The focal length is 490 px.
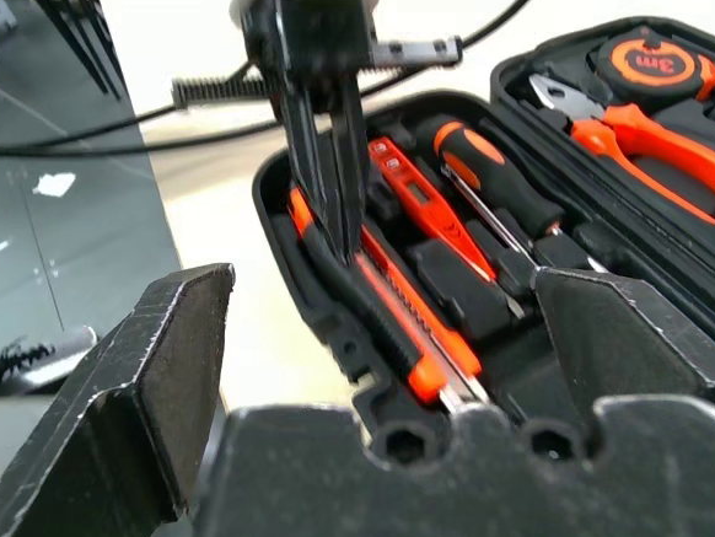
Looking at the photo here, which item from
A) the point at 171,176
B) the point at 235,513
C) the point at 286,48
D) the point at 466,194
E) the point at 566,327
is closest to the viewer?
the point at 235,513

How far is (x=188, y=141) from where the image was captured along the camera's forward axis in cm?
29.7

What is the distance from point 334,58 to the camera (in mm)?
182

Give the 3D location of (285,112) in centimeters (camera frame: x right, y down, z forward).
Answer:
(-3.0, -6.5, 20.3)

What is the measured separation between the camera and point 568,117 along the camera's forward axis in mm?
260

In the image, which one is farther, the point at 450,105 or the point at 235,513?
the point at 450,105

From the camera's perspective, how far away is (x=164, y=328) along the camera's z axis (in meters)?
0.067

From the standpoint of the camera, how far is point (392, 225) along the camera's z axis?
241mm

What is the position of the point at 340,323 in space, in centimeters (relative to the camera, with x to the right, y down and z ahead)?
(-0.7, 2.2, 19.7)

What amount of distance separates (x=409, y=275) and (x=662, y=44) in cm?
22.4

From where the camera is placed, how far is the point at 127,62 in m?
0.371

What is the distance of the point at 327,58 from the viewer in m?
0.181

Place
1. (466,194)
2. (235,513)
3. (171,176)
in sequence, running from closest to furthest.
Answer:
(235,513)
(466,194)
(171,176)

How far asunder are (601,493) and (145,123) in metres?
0.343

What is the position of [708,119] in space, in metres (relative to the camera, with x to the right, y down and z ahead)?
(0.180, -0.076, 0.249)

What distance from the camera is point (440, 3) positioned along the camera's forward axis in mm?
370

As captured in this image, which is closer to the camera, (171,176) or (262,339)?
(262,339)

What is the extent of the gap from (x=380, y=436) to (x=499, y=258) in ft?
0.561

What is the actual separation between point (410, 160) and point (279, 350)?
0.401ft

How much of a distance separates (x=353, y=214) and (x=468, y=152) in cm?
8.1

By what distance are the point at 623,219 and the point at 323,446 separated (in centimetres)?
20.3

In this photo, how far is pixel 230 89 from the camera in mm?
204

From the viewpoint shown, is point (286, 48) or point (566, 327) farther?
point (286, 48)
